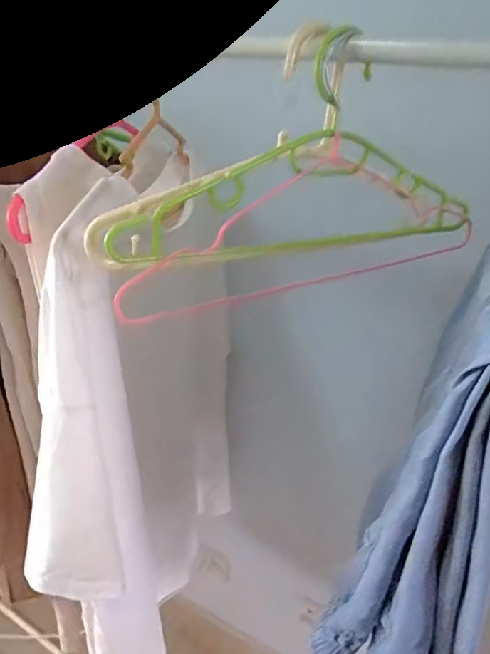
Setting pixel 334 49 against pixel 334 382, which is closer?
pixel 334 49

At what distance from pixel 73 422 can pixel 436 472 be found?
282 mm

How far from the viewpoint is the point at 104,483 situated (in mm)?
454

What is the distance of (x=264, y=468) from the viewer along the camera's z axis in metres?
0.836

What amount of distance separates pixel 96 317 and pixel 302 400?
40.7 centimetres

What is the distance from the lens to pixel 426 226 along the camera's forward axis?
56.5 centimetres

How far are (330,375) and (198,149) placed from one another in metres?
0.421

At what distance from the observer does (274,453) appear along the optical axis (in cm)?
79.6

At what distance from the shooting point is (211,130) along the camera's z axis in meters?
0.779

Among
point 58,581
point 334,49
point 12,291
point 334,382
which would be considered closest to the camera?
point 334,49

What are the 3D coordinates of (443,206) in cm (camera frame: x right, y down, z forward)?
(21.6, -13.1, 53.4)

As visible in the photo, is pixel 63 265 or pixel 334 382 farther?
pixel 334 382

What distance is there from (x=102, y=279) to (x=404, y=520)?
12.27 inches

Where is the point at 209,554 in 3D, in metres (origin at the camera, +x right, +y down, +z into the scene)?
(-0.084, 0.545, 1.174)

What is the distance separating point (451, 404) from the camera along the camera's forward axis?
30.4 centimetres

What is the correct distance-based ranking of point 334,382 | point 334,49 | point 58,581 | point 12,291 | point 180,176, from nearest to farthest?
point 334,49
point 58,581
point 12,291
point 180,176
point 334,382

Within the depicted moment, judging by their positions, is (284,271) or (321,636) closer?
(321,636)

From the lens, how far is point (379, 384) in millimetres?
696

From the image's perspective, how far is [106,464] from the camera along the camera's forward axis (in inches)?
17.90

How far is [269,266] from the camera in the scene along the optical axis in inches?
29.87

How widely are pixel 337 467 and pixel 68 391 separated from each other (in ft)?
1.570

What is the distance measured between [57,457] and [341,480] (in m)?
0.467

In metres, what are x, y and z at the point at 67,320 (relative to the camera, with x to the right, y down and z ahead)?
(-0.143, -0.005, 0.395)
